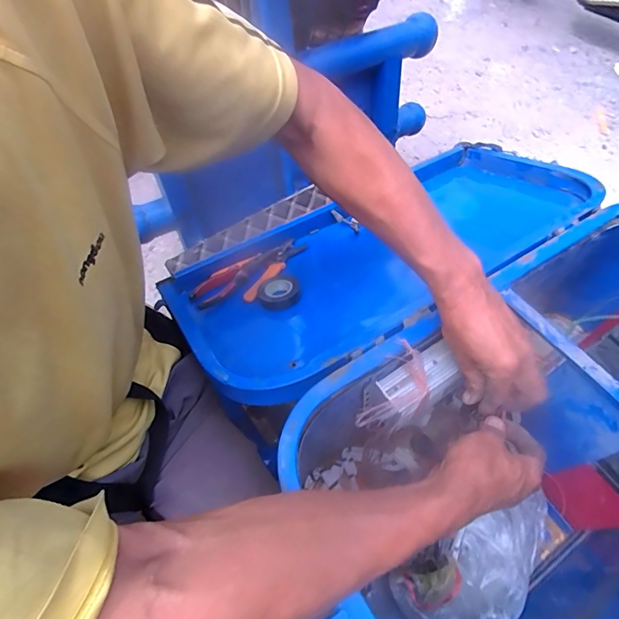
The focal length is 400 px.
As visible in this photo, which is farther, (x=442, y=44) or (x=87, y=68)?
(x=442, y=44)

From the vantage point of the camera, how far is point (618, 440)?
1.433 feet

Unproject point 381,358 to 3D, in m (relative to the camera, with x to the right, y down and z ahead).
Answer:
(0.076, 0.052, 0.422)

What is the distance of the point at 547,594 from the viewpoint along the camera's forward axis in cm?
50.6

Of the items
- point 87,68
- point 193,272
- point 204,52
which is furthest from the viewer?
point 193,272

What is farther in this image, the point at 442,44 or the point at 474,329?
the point at 442,44

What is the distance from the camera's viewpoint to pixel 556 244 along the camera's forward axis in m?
0.518

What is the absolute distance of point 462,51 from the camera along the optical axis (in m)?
1.648

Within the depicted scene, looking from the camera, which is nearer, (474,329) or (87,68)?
(87,68)

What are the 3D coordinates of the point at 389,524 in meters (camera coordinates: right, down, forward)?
(0.059, 0.159, 0.296)

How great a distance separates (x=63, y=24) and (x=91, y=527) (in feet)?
0.915

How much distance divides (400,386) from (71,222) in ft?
1.151

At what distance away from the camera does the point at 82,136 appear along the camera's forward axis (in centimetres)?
25.8

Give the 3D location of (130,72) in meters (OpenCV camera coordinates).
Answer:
(-0.119, -0.158, 0.267)

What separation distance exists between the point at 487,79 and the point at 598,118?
0.433 metres

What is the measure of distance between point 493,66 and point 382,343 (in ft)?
5.669

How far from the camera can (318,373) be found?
42.3 centimetres

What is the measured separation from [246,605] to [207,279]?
1.501 ft

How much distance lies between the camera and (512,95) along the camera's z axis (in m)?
1.529

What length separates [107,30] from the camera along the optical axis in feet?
0.791

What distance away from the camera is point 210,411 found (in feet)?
1.734

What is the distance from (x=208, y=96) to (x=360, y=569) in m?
0.360

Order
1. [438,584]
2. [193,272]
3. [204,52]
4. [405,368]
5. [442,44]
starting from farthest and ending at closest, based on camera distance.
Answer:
[442,44] > [193,272] > [438,584] > [405,368] > [204,52]
